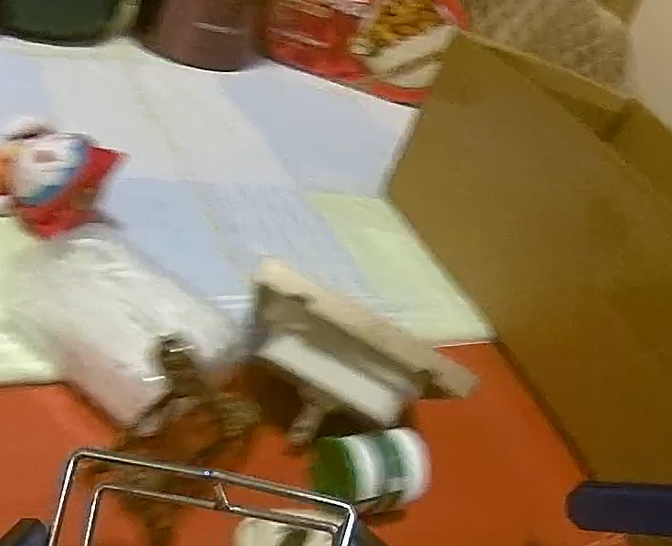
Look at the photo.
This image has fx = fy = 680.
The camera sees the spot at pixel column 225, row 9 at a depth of 52.3 centimetres.
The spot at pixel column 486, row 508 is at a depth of 28.2 centimetres.
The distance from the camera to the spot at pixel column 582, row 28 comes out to 86.8 centimetres.
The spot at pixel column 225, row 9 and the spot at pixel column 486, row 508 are 42.4 centimetres apart.
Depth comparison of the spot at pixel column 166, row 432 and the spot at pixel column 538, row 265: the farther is the spot at pixel column 538, row 265.
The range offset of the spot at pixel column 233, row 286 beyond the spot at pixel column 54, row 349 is 9.2 centimetres.
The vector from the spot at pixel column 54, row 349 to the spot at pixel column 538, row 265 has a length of 25.2 centimetres.
